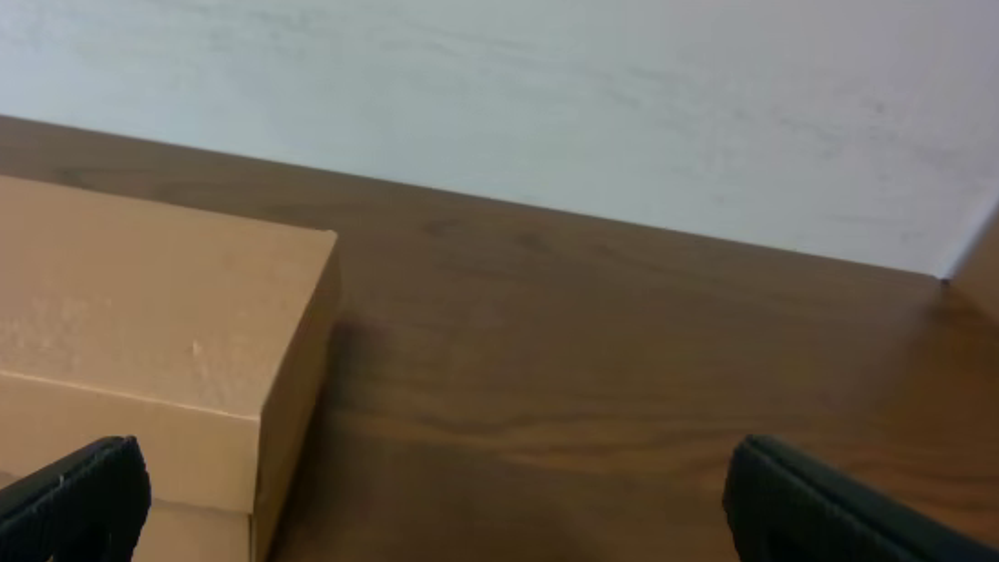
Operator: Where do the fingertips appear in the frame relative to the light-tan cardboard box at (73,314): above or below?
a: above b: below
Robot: b: below
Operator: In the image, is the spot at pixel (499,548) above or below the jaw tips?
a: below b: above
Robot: a: below
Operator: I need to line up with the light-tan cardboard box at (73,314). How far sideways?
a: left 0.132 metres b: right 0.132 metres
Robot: a: left 0.132 metres
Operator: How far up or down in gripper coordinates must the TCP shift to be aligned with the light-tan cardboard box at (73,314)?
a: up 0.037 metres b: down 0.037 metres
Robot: b: down 0.037 metres
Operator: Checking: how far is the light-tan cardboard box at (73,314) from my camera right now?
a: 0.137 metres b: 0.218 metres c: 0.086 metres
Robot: b: 0.218 metres
